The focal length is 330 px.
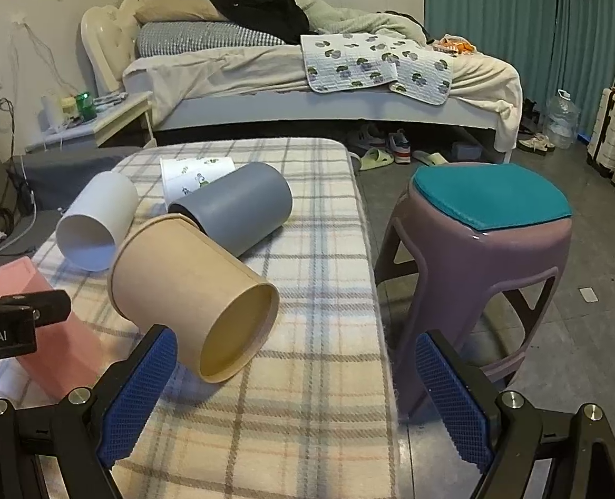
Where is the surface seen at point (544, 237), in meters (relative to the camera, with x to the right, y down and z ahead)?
(0.365, -0.016, 0.403)

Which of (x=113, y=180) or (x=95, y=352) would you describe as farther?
(x=113, y=180)

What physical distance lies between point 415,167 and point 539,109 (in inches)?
93.03

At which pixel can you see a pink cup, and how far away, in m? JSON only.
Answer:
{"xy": [55, 339], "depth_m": 0.156}

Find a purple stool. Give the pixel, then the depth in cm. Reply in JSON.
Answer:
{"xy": [482, 266], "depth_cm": 40.9}

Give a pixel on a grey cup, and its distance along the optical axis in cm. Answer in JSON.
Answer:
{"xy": [239, 212], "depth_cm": 26.4}

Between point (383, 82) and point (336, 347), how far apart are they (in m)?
1.34

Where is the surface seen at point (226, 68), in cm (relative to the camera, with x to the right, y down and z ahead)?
(-35.3, -80.4, 124.9)

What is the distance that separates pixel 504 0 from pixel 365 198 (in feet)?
9.12

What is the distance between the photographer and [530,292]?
0.67 m

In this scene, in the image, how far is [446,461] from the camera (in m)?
0.55

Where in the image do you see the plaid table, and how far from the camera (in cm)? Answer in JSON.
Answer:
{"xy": [297, 439], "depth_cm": 17.0}

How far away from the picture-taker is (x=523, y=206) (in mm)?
443

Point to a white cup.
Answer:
(96,223)

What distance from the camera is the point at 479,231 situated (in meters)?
0.40

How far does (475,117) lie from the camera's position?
4.360 feet

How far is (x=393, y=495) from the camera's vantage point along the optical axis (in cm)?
13.9

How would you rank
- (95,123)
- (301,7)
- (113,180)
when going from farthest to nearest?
(301,7)
(95,123)
(113,180)

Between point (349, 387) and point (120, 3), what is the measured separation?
217.3cm

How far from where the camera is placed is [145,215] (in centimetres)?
36.0

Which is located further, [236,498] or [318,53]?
[318,53]

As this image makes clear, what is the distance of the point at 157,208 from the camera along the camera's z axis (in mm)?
371

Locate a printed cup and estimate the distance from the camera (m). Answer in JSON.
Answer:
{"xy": [192, 178], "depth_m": 0.320}
